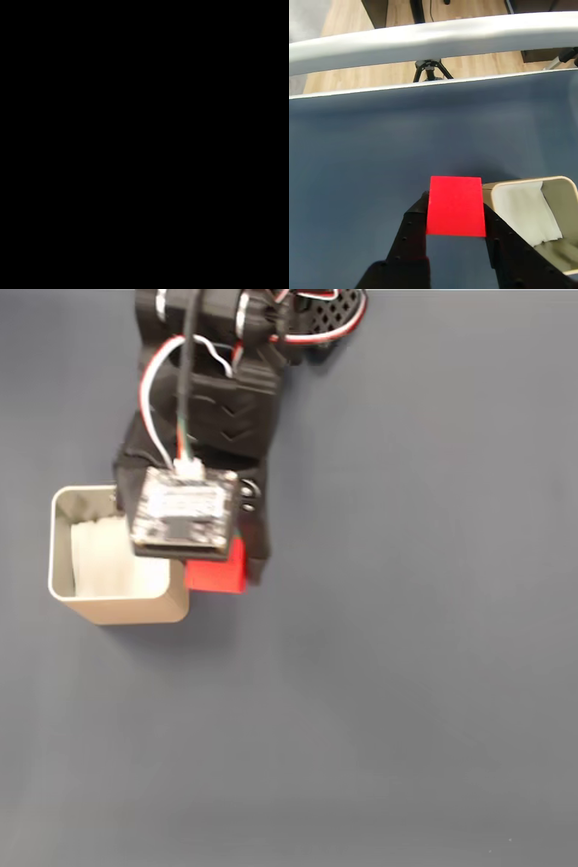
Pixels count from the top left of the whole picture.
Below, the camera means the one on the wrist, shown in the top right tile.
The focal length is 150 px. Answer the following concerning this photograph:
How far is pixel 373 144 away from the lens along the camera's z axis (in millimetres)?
238

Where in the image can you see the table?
(333, 169)

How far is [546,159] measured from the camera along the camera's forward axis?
0.678ft

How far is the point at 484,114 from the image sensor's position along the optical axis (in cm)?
23.2

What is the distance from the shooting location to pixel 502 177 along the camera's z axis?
0.206 metres

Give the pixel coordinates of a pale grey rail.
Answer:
[452,33]

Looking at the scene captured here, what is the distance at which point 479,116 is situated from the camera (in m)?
0.232

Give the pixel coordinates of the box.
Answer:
(572,205)

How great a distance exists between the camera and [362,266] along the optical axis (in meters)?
0.196

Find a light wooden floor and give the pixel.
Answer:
[345, 14]

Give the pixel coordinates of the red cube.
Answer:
[455,206]
